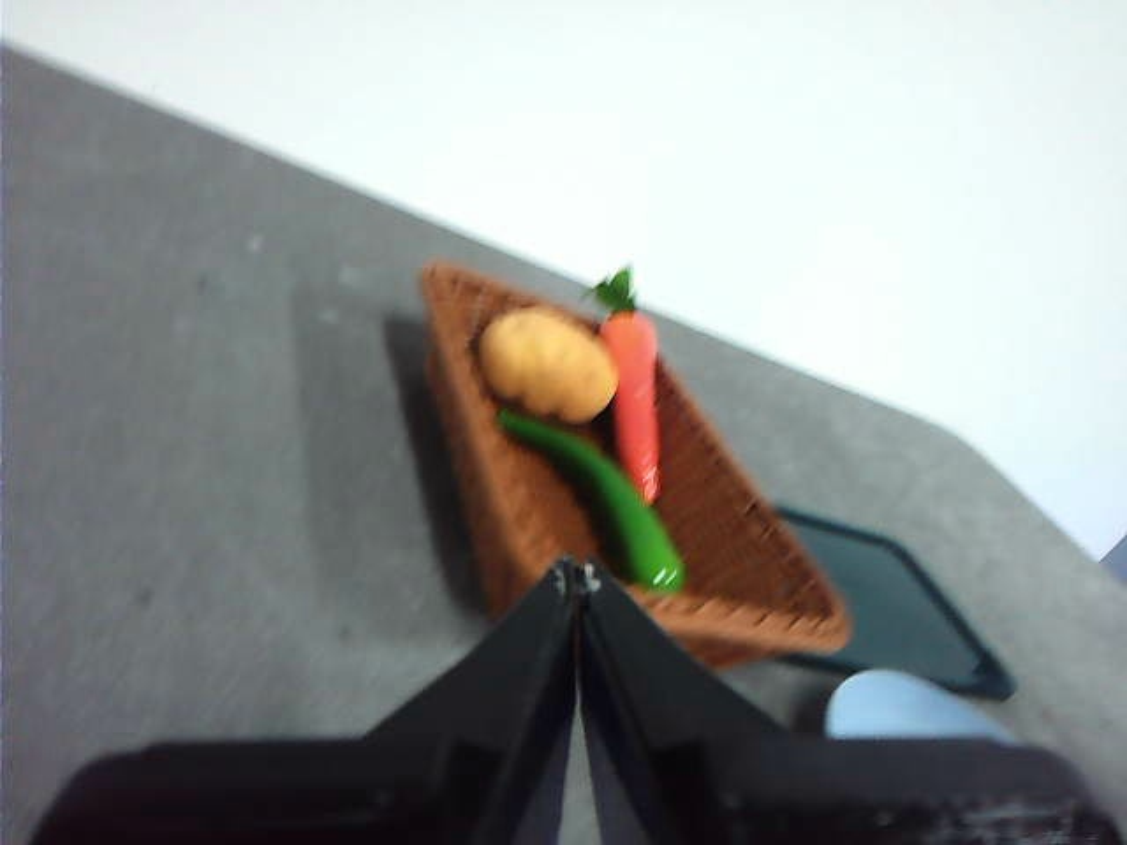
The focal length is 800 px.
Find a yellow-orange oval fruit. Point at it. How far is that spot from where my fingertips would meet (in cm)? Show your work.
Where the fingertips would meet: pixel (576, 584), depth ≈ 13.3 cm
Yellow-orange oval fruit: pixel (548, 365), depth ≈ 49.1 cm
Ahead = object depth - fingertip depth = 49.1 - 13.3 = 35.8 cm
Right of the fingertips ≈ -1.7 cm
Down from the fingertips ≈ -6.3 cm
Distance = √(ahead² + right² + down²) = √(35.8² + (-1.7)² + (-6.3)²) = 36.4 cm
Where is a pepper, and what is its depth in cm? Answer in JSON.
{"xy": [599, 495], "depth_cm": 44.1}
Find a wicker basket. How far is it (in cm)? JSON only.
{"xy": [513, 511], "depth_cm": 32.3}
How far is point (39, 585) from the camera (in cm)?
26.5
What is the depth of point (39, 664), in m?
0.244
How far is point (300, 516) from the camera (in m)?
0.352
